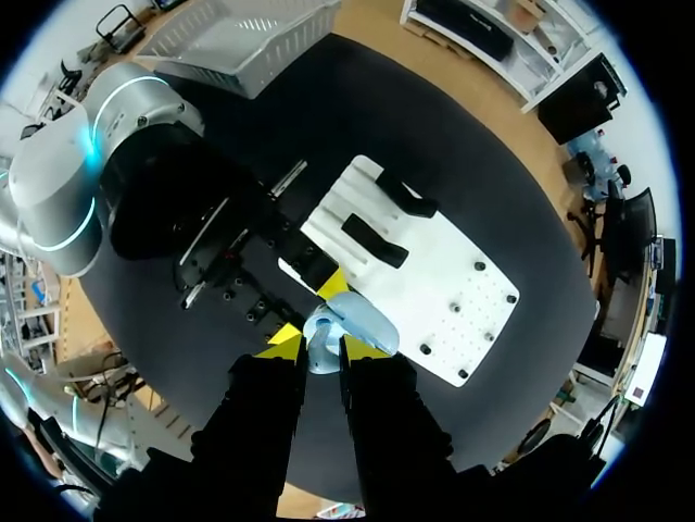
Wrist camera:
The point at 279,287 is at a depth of 10 inches.
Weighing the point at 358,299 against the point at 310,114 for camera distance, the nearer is the point at 358,299.
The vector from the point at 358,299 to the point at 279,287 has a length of 6 inches.
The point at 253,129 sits 10 inches from the camera.
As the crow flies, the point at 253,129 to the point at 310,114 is 3 inches.
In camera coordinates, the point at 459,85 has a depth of 10 inches.
